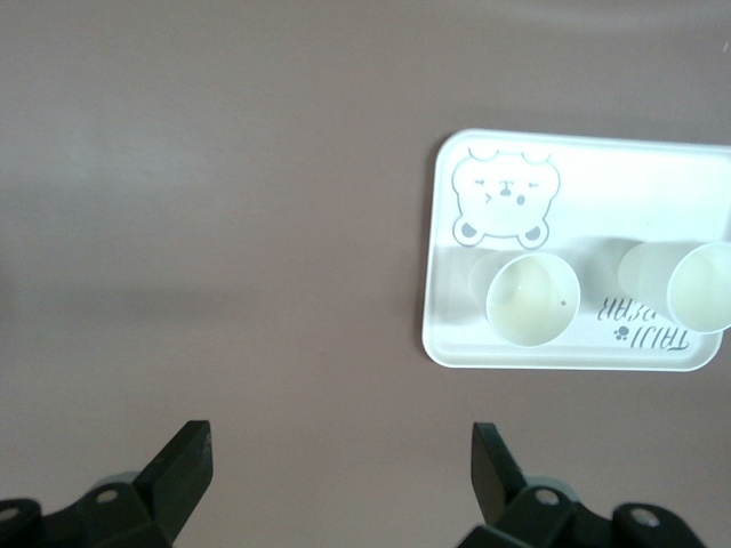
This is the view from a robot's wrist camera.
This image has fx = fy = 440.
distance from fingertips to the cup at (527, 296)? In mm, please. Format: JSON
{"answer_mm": 313}
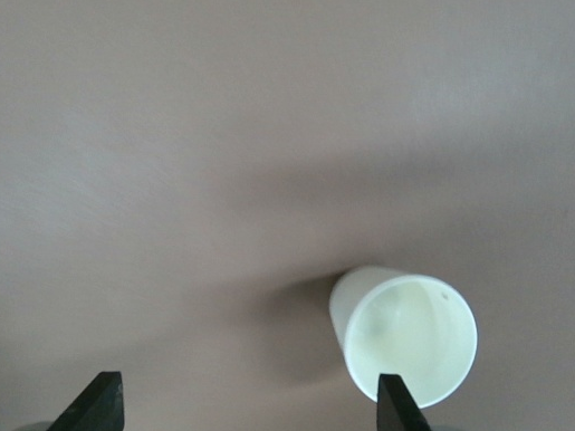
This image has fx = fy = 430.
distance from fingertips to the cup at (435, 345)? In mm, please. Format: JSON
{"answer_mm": 147}
